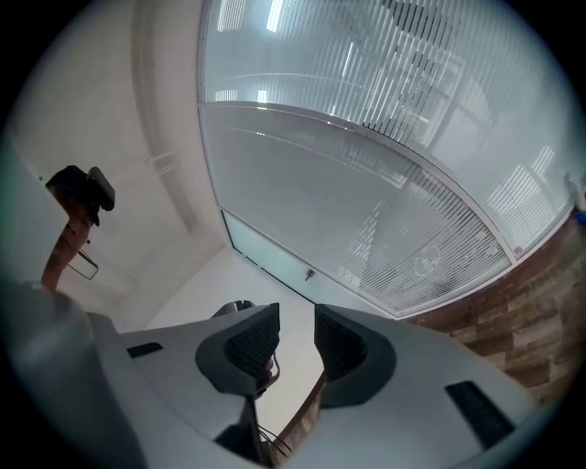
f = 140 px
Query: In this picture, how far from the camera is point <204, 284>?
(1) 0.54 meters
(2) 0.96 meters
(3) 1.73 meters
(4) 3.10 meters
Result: (3) 1.73 meters
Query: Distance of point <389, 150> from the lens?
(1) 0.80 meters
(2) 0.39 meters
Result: (2) 0.39 meters
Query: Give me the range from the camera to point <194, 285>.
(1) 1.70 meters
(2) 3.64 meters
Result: (1) 1.70 meters
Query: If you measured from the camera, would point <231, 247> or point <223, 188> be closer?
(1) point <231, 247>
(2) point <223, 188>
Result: (2) point <223, 188>
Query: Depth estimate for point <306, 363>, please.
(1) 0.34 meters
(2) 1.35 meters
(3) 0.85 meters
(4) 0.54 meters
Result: (2) 1.35 meters
